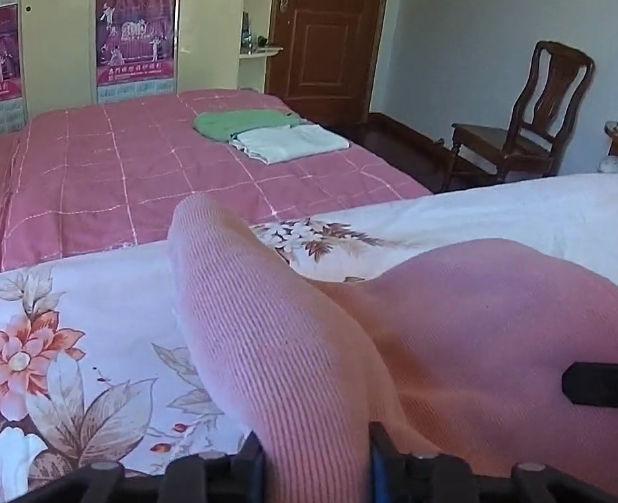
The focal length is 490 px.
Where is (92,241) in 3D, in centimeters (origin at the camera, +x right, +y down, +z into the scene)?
(-39.4, -2.6, 83.8)

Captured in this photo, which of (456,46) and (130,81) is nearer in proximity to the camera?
(130,81)

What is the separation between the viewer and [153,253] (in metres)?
0.39

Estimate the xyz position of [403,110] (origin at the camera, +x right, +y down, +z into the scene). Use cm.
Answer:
(63.6, -97.4, 324.9)

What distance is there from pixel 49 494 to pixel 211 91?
6.302 feet

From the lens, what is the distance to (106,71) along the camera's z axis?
6.708 feet

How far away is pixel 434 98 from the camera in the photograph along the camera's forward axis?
2.95m

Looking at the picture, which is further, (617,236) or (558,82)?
(558,82)

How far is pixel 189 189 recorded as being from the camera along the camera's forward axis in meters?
1.05

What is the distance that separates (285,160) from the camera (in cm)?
124.0

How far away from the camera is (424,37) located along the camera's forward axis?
2.91m

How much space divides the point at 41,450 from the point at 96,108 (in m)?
1.64

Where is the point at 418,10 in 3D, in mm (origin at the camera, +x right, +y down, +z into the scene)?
(692, -1595, 2893)

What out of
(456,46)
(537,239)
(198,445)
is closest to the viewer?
(198,445)

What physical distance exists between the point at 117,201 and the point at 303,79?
231.8 cm

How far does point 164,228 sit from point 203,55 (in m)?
1.67

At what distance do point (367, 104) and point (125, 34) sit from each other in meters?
1.87

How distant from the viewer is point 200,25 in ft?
7.13

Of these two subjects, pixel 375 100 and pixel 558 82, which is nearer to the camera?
pixel 558 82

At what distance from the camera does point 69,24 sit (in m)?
1.85

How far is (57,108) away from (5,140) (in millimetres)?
603

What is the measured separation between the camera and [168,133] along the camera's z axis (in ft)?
4.55

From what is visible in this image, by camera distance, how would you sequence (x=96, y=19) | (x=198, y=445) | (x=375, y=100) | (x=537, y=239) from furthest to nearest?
(x=375, y=100) → (x=96, y=19) → (x=537, y=239) → (x=198, y=445)
